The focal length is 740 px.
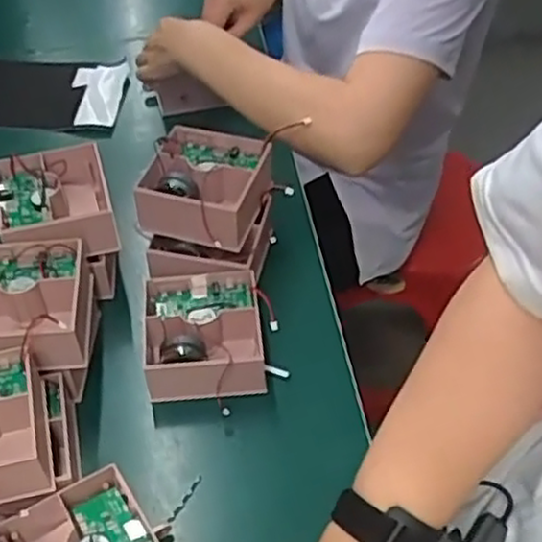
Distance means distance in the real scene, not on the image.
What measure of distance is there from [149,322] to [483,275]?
314 mm

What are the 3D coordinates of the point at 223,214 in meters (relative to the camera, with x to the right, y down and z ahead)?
(-0.042, -0.048, 0.643)

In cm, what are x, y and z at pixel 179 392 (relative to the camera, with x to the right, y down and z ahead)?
(-7.8, 10.4, 61.4)

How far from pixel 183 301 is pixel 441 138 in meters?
0.448

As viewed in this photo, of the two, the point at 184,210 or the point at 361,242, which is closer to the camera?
the point at 184,210

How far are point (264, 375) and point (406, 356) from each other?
849 millimetres

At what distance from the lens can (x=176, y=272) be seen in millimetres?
657

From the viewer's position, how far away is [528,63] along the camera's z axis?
2108 millimetres

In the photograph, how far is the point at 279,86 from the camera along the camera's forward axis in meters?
0.682

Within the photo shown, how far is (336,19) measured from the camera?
79.7cm

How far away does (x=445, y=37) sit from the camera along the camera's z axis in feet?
2.264

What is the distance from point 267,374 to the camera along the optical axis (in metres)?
0.635

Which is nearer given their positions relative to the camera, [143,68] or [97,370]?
[97,370]

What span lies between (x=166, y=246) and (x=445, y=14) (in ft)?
1.036

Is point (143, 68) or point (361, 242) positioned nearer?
point (143, 68)

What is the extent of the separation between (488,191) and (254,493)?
302 mm

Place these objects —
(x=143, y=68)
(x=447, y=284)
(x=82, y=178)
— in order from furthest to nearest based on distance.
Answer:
(x=447, y=284)
(x=143, y=68)
(x=82, y=178)

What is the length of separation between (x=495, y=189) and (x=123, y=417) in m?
0.373

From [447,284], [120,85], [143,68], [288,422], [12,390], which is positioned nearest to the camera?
[12,390]

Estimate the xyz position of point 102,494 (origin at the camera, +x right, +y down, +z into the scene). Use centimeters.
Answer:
(-12.6, 16.6, 52.6)

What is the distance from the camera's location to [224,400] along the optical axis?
61.6 centimetres

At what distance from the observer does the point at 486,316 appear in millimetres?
405

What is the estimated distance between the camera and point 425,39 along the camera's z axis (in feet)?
2.219
